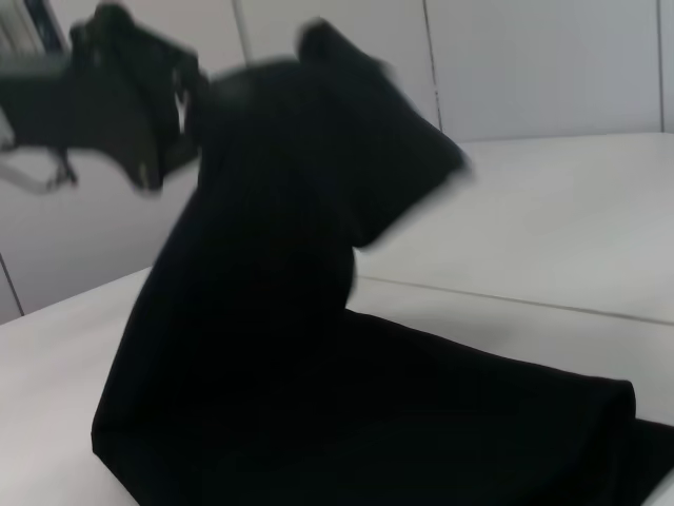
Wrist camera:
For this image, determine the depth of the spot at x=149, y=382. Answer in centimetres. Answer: 42.1 cm.
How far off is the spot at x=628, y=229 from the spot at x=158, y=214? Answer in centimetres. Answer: 63.2 cm.
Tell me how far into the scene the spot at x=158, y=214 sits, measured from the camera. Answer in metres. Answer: 0.937 m.
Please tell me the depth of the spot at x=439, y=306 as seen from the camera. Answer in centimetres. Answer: 53.9 cm.
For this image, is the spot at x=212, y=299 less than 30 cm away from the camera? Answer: No.
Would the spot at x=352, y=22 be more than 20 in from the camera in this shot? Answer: Yes.
